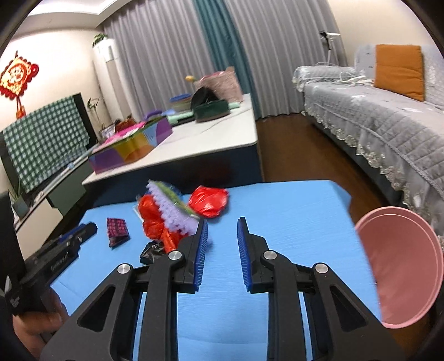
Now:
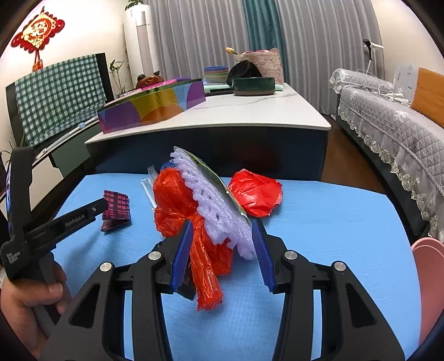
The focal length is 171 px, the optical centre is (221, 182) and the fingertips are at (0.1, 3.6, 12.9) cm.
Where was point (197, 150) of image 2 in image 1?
[168, 178]
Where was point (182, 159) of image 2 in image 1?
[153, 188]
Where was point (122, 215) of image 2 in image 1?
[122, 233]
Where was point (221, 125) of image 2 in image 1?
[179, 158]
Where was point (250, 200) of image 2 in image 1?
[203, 207]
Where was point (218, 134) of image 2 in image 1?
[178, 164]
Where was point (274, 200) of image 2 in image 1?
[220, 204]
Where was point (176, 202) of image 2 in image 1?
[153, 215]
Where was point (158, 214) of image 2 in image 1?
[145, 225]
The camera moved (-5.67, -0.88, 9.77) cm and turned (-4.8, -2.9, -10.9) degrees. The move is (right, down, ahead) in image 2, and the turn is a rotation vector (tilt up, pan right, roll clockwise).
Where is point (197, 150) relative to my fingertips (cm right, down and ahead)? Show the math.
Match in image 1: (168, 178)
Lens distortion: too large to triangulate
Depth by eye: about 27.5 cm
Right of the camera: about -4.1 cm
Down from the camera: about -5.2 cm
Offset = (right, down, depth) - fingertips = (-4.1, -5.2, 27.5) - (0.1, 3.6, 12.9) = (-4.2, -8.8, 14.6) cm
Between the fingers? no
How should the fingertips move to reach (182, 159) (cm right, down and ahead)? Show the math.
Match in image 1: (153, 188)
Lens distortion: too large to triangulate
Depth by eye: about 17.3 cm
Right of the camera: about -4.1 cm
Down from the camera: about -2.4 cm
Offset = (right, down, depth) - fingertips = (-4.1, -2.4, 17.3) - (0.1, 3.6, 12.9) = (-4.2, -6.0, 4.4) cm
Between the fingers? no
